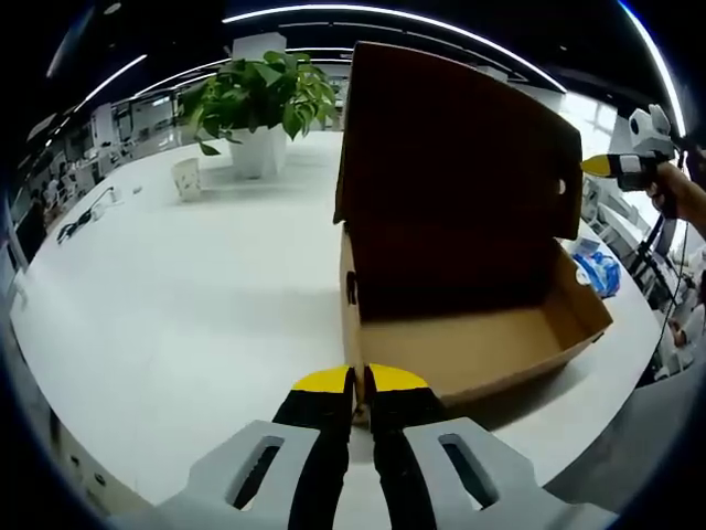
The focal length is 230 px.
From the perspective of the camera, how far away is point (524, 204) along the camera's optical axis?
206 mm

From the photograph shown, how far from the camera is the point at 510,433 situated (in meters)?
0.143

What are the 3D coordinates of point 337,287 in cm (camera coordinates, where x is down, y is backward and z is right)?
(2.9, -26.5, -2.8)

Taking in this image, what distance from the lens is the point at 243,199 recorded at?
40.3 cm

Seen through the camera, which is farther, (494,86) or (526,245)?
(526,245)

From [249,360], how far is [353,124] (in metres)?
0.225

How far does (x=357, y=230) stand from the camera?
0.676 feet

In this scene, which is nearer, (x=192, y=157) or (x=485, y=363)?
(x=485, y=363)

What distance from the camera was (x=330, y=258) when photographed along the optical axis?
30.1cm

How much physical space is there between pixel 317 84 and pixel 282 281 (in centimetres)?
46.0

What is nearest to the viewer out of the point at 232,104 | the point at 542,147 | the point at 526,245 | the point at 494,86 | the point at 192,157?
the point at 494,86

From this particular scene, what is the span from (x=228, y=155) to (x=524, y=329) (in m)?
0.887

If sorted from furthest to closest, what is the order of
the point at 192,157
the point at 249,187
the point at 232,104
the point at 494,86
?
the point at 192,157
the point at 249,187
the point at 232,104
the point at 494,86

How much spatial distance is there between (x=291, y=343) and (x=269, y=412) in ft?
0.234

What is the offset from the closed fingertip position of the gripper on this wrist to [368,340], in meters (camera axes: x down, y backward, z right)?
(0.019, -0.074, 0.009)

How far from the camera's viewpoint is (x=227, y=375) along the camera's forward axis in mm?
170

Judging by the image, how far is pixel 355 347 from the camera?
0.112 metres

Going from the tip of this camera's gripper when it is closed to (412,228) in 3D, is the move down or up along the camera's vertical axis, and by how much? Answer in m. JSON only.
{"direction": "up", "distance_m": 0.082}

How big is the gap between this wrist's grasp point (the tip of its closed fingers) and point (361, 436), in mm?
92

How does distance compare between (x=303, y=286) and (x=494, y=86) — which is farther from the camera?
(x=303, y=286)

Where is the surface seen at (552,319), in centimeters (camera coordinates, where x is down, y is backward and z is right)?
(7.2, -21.3, 24.0)

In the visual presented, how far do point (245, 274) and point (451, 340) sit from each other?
0.245m

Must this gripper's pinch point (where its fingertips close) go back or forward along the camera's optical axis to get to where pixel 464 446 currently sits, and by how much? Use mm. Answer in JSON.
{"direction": "back", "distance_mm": 78}

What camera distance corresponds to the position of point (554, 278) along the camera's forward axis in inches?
8.89

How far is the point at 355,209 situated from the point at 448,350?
0.500ft

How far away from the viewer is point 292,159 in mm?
590

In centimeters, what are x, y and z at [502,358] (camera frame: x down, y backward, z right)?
(9.4, -18.5, 13.9)
